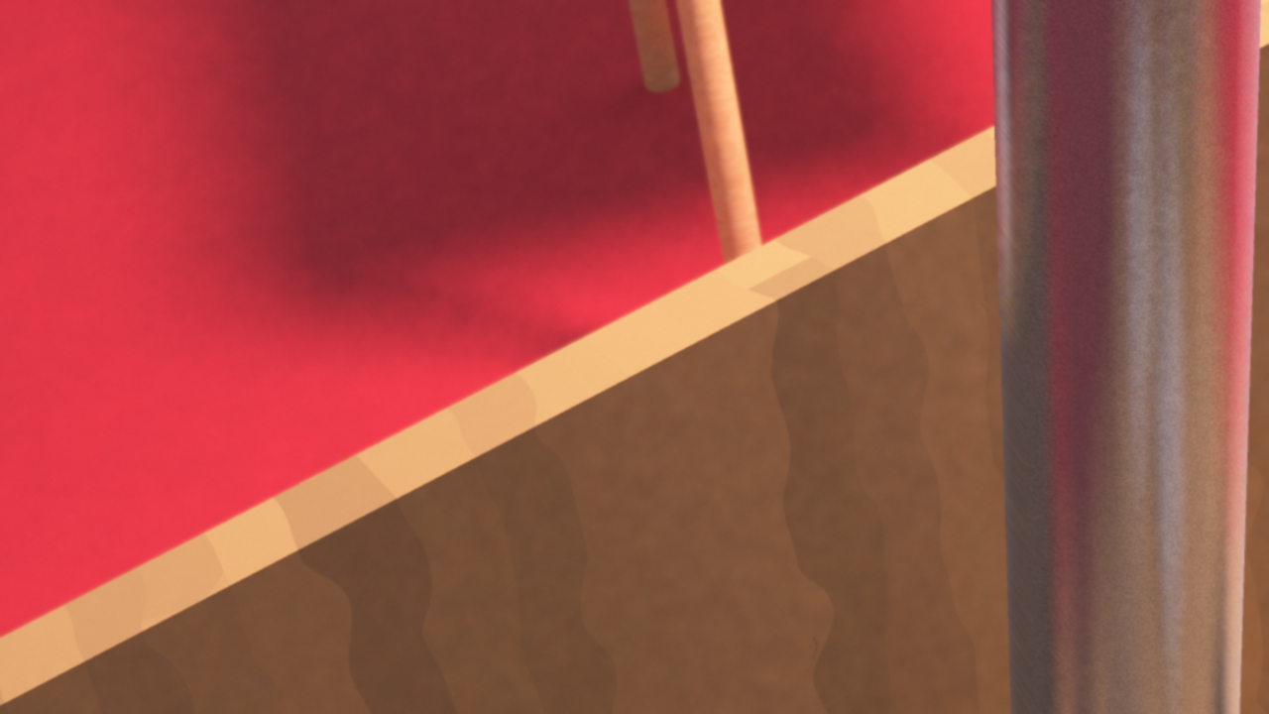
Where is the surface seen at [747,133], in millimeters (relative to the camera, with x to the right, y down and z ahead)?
(87, -174, 2697)

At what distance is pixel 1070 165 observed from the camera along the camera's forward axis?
0.626m

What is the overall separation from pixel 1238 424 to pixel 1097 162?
80 mm

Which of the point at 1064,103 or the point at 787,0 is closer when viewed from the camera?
the point at 1064,103

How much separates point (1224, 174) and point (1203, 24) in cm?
3.6

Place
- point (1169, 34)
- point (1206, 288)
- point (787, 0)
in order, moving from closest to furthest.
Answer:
point (1169, 34) → point (1206, 288) → point (787, 0)

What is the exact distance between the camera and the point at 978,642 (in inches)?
36.06

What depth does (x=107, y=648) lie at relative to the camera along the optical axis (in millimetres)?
758

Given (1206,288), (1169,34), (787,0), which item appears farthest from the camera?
(787,0)

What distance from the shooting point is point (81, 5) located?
9.844 feet

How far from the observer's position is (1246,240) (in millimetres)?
650

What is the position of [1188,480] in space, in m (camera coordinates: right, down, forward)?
(0.107, 0.024, 0.673)

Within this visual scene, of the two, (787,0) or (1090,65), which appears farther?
(787,0)

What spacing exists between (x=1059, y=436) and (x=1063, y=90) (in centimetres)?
8.2

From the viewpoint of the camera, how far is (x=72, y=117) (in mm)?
2866

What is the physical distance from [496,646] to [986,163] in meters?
0.167

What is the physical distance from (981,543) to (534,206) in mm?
1785

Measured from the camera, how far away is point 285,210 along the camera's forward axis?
271.5 cm

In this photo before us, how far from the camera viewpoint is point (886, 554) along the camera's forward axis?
2.886ft

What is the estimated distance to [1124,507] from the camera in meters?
0.674

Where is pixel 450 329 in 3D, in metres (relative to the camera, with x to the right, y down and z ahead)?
(-0.136, -0.020, 2.564)

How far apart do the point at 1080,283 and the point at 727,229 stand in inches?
68.49

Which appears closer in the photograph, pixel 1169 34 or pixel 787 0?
pixel 1169 34
